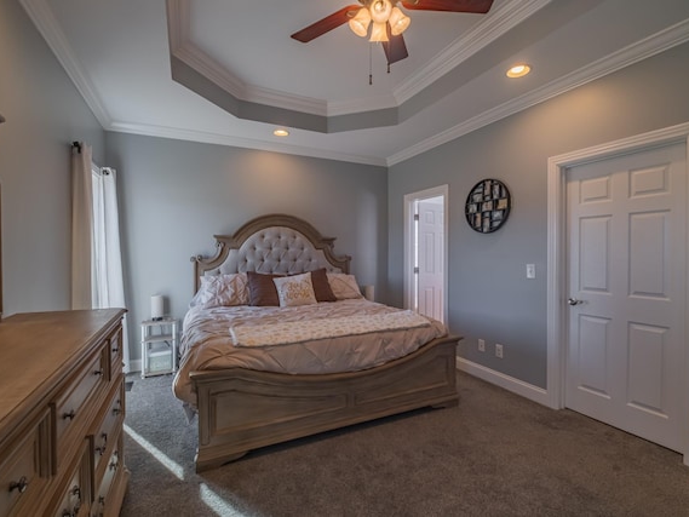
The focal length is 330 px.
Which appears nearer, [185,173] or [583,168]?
[583,168]

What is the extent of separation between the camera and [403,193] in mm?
4476

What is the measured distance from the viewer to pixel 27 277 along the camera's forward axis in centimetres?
178

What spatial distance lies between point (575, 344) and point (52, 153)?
391 centimetres

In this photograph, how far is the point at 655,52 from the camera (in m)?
2.02

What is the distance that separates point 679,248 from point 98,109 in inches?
181

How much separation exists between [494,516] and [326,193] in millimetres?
3687

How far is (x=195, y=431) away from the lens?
7.91 feet

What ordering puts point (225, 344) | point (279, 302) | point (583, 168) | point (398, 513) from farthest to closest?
point (279, 302) → point (583, 168) → point (225, 344) → point (398, 513)

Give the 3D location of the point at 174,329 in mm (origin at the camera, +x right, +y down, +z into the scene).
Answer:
(-1755, 741, 3504)

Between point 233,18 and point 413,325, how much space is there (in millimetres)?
2502

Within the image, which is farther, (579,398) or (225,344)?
(579,398)

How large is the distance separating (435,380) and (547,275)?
127 cm

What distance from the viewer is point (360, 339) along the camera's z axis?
7.66 feet

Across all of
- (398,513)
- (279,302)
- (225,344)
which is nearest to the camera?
(398,513)

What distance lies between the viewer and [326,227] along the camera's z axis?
444 centimetres

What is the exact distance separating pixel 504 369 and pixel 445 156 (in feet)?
7.65

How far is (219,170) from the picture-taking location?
3902mm

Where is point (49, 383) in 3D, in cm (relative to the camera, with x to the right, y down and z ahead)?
(-68, 29, 79)

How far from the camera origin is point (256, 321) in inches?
106

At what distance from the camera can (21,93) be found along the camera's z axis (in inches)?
68.2

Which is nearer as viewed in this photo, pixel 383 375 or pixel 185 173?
pixel 383 375

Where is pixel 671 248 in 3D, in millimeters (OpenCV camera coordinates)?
(2081, -62, 2043)
